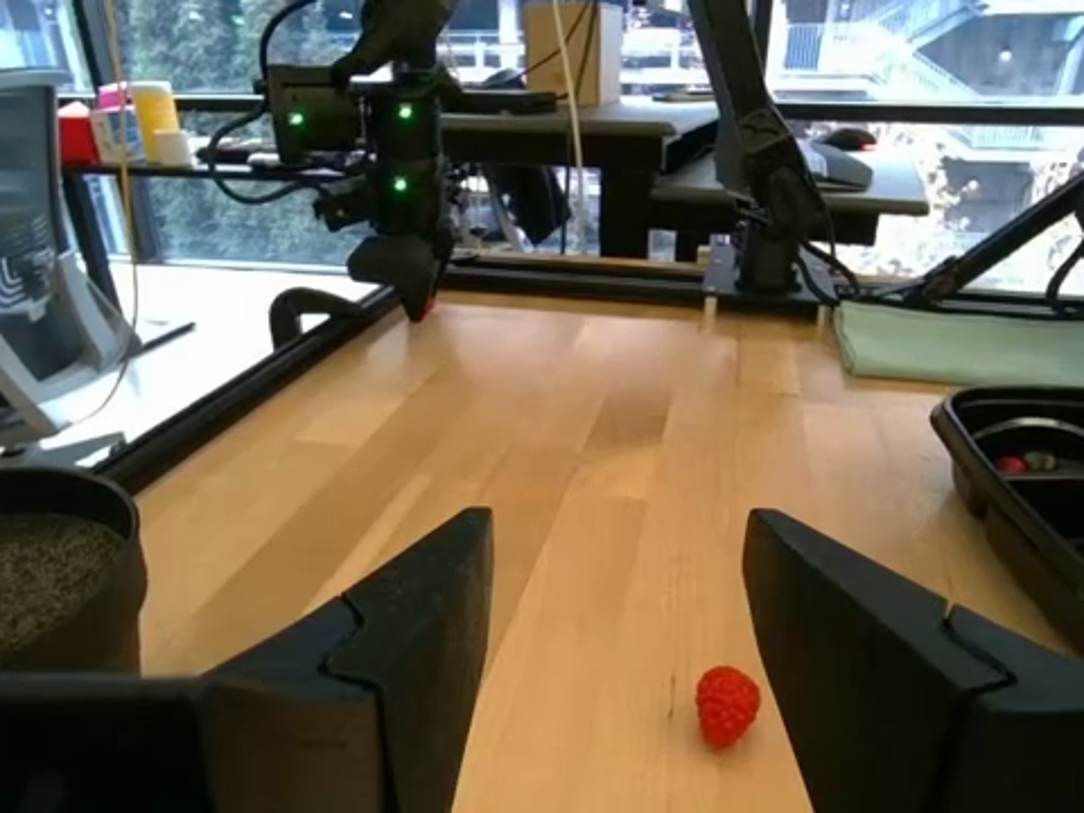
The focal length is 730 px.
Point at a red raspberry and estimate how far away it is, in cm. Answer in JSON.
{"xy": [728, 696], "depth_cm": 28.3}
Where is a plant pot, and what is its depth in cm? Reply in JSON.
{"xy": [86, 642], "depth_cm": 21.9}
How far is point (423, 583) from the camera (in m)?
0.079
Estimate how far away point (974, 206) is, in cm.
271.6
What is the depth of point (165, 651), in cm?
32.3
